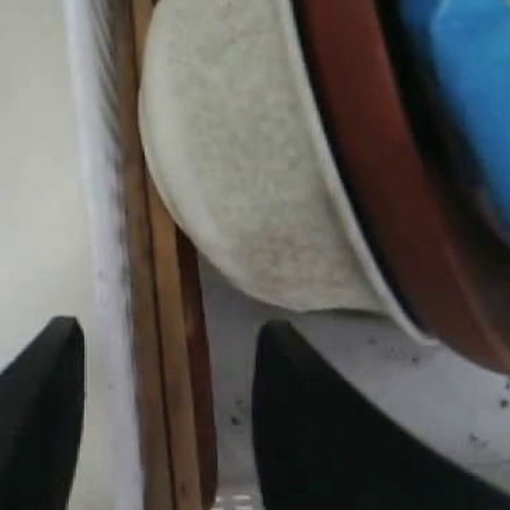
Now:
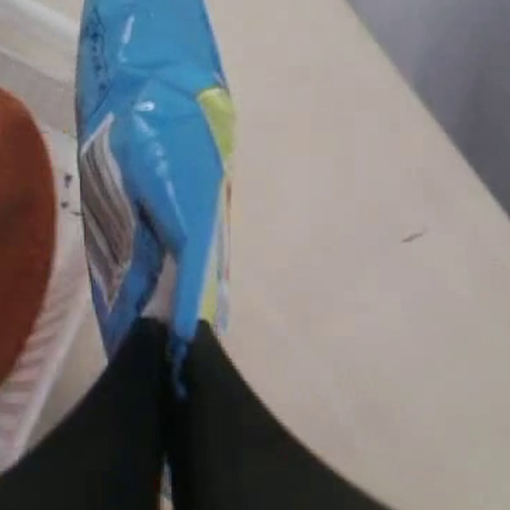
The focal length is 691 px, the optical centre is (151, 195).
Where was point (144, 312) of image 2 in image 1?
moved
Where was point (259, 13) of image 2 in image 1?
out of view
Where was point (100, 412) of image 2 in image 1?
on the gripper
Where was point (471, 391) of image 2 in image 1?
out of view
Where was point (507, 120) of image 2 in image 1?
out of view
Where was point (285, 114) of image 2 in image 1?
out of view
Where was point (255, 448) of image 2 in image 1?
on the gripper
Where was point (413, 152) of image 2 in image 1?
out of view
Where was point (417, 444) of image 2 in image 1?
out of view
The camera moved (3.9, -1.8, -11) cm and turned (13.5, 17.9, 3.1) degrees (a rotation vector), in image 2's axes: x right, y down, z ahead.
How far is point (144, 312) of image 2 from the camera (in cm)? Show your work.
Match in image 1: it moved, so can't triangulate
Depth ≈ 12.0 cm
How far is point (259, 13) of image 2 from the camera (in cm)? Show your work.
Match in image 1: out of view, so can't triangulate
Depth ≈ 45.4 cm
